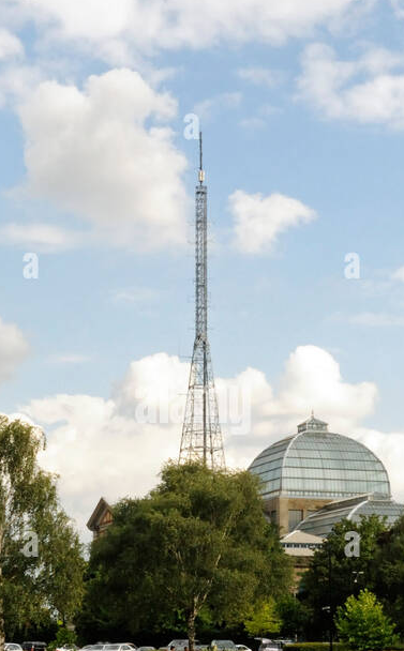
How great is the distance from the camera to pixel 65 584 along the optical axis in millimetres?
72418

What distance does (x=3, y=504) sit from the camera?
2904 inches

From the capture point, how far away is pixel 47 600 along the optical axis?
72.4 m

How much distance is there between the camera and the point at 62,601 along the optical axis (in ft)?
237

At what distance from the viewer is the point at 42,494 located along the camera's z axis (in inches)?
2915

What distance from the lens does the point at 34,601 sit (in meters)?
72.1

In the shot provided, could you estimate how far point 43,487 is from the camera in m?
74.3

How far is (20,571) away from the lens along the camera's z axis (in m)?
73.2

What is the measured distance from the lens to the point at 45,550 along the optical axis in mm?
73215
